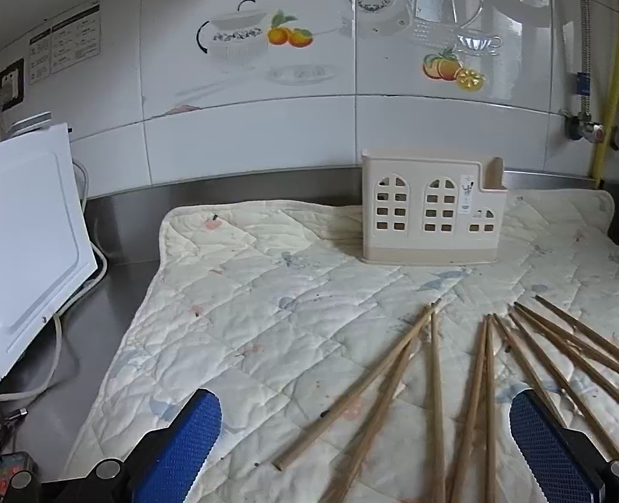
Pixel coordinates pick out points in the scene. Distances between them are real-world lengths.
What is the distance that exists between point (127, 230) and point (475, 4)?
0.664m

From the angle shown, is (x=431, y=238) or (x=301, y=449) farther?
(x=431, y=238)

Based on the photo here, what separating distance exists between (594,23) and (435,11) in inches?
12.61

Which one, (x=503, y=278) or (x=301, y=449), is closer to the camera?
(x=301, y=449)

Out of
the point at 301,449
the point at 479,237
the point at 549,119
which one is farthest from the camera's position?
the point at 549,119

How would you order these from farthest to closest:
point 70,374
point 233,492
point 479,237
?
point 479,237 > point 70,374 > point 233,492

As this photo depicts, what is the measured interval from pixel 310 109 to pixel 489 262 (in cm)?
34.0

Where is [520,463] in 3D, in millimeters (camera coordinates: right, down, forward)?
(139, 141, 180)

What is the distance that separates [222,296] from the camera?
0.422 metres

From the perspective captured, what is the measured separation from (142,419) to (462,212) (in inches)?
16.61

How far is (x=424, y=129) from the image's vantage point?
1.674 ft

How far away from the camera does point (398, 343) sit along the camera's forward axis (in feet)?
1.041

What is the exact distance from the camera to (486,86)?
475 mm

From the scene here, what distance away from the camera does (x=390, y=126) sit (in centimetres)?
51.2

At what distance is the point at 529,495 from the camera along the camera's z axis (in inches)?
6.10

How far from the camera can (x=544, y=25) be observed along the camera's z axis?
0.418 metres

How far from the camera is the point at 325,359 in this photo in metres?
0.304

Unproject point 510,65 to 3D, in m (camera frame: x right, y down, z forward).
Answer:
(0.304, -0.312, 0.456)

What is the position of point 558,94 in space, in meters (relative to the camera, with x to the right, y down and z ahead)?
(0.407, -0.288, 0.466)

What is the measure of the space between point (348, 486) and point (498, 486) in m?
0.098

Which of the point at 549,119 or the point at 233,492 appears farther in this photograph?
the point at 549,119

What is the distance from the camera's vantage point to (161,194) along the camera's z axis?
536 millimetres

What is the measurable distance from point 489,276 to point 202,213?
0.416 meters
